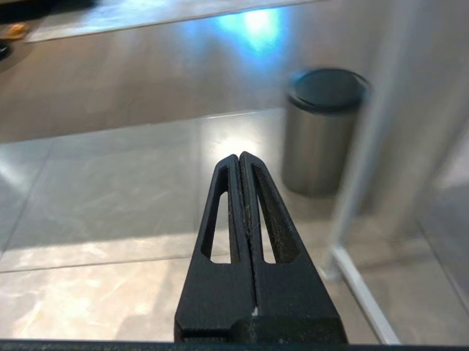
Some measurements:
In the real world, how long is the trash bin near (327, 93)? Around 35.5 centimetres long.
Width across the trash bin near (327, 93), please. Roughly 16.7 centimetres.
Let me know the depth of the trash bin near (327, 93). Estimated at 76.1 centimetres.
